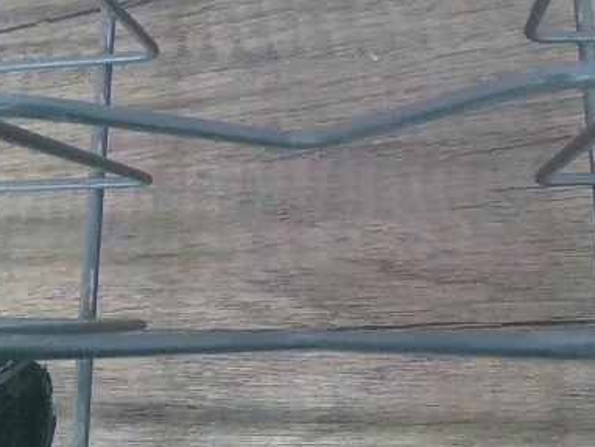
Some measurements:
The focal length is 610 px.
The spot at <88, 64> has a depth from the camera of 166 mm.
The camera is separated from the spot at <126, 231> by 160 mm.
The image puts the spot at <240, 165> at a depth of 156 mm.
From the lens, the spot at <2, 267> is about 166 mm away.
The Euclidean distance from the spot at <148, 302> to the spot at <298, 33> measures 79 mm.
